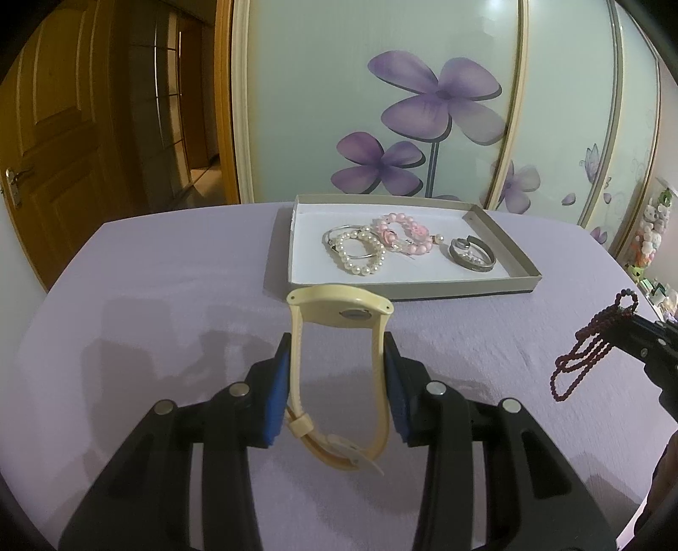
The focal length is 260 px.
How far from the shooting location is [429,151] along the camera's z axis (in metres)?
0.677

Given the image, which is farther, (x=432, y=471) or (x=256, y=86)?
(x=256, y=86)

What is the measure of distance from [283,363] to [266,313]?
139 millimetres

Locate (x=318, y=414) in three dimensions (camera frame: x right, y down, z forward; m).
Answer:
(-0.014, 0.095, 0.162)

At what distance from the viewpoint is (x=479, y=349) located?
0.206 metres

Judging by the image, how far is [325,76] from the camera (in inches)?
20.22

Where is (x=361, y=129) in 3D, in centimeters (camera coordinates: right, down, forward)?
(6.3, -39.8, 62.5)

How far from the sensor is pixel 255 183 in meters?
0.693

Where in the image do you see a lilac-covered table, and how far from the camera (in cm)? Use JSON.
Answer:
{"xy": [170, 271], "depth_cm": 26.2}

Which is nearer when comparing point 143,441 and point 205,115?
point 143,441

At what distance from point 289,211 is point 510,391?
1.182 ft

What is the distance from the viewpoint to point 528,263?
27.4 centimetres

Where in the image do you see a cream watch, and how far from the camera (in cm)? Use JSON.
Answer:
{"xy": [339, 307], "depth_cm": 11.3}

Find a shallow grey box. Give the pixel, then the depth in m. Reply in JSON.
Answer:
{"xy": [492, 227], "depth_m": 0.348}

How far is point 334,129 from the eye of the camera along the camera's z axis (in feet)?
2.021

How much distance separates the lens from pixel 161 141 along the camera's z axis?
5.254 feet

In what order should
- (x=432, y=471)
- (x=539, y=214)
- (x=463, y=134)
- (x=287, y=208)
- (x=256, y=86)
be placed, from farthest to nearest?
(x=539, y=214) → (x=463, y=134) → (x=256, y=86) → (x=287, y=208) → (x=432, y=471)

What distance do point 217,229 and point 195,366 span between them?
21.2 cm

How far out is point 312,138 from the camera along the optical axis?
24.76 inches

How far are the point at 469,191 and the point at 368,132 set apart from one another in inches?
15.98

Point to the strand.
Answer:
[589, 348]
